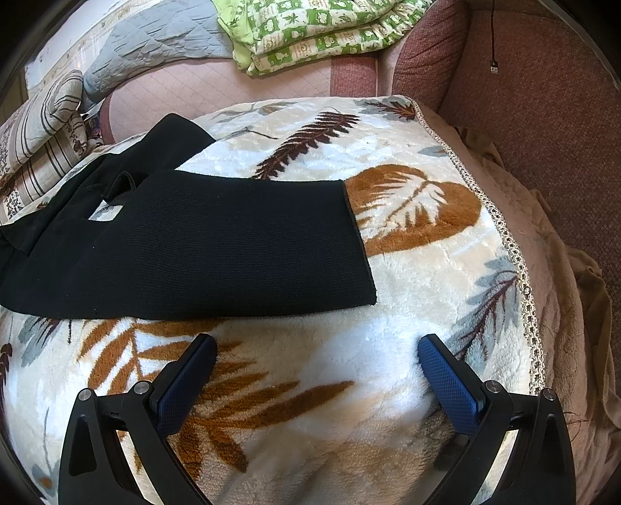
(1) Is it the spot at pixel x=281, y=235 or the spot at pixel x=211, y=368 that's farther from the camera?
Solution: the spot at pixel x=281, y=235
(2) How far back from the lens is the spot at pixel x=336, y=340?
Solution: 0.106 m
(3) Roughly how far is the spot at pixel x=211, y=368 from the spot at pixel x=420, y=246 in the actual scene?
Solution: 0.137 m
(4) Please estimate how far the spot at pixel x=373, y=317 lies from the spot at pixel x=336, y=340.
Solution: 0.022 m
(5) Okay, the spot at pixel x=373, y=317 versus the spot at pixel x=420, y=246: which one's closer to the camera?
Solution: the spot at pixel x=373, y=317
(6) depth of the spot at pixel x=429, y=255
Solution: 0.138 m
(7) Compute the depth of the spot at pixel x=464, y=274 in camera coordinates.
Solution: 0.127 m
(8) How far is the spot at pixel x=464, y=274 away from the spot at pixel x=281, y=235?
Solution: 0.112 m
